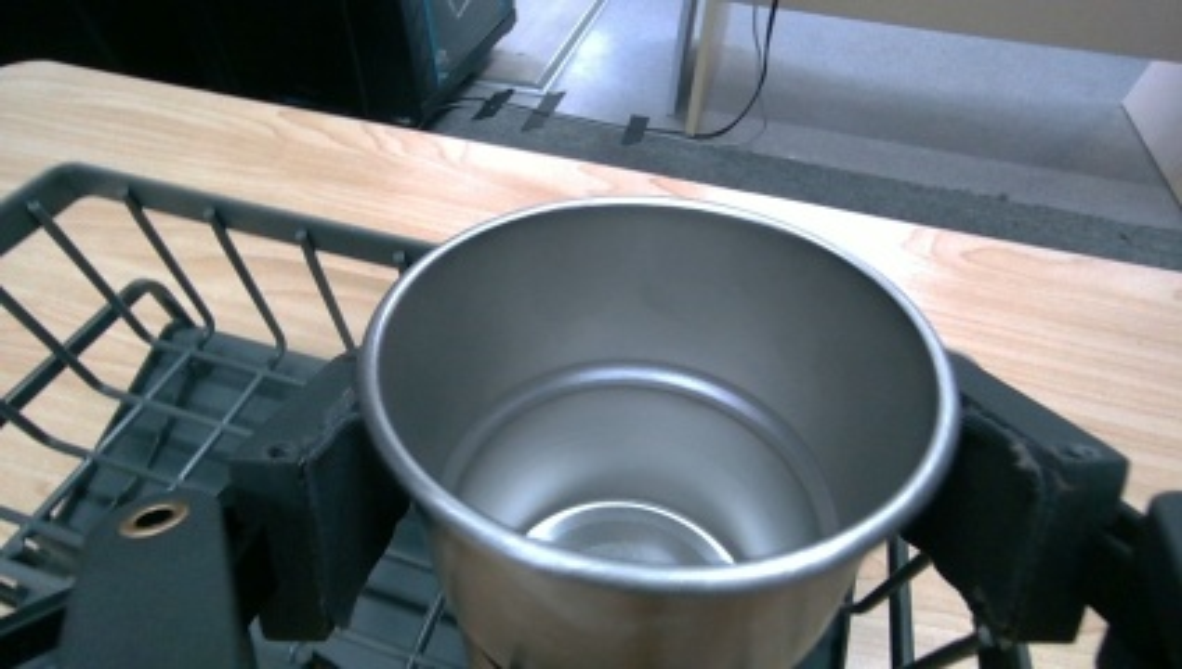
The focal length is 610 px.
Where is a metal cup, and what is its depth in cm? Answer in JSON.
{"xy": [659, 388], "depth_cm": 11.9}
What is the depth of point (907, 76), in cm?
185.7
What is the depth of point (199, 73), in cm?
133.2
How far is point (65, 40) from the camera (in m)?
1.045
